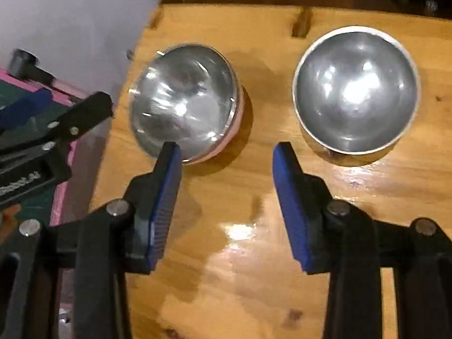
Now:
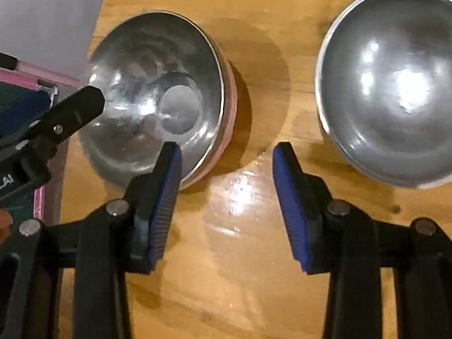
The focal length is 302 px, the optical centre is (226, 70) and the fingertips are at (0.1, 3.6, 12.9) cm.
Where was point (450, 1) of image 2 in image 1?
[384, 39]
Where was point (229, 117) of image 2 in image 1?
[236, 119]
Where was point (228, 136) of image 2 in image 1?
[233, 132]
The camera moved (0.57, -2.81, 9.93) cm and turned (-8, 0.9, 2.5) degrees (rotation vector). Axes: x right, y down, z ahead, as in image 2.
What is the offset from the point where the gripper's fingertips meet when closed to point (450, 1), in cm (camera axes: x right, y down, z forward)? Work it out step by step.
In image 1: (384, 39)
Lens distortion: too large to triangulate
Estimated depth ≈ 13.2 cm
Right of the camera ≈ 12.6 cm
Down from the camera ≈ -3.9 cm
From the fingertips = (right, down, depth) − fingertips = (12.6, -3.9, 13.2) − (0.1, 3.6, 12.9) = (12.5, -7.5, 0.3) cm
Between the fingers? no
